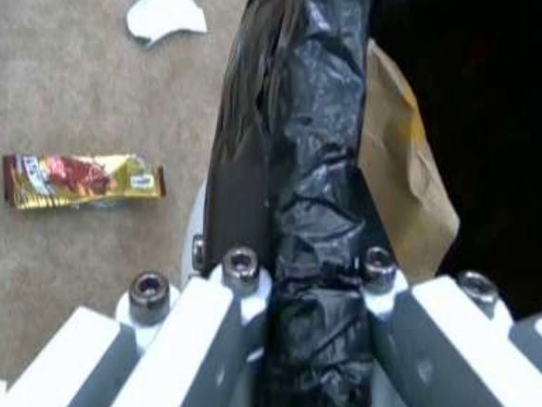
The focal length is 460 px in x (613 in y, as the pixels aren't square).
Q1. How long is the gold wrapper, as best you can tell (cm)?
A1. 19.5 cm

Q2. What is the distance between the camera and the gold wrapper (cm)?
A2. 58.4 cm

Q3. Check which of the brown paper bag and the white scrap is farther from the camera.
A3. the white scrap

Q4. distance from the brown paper bag to the white scrap (cm)?
A4. 62.9 cm

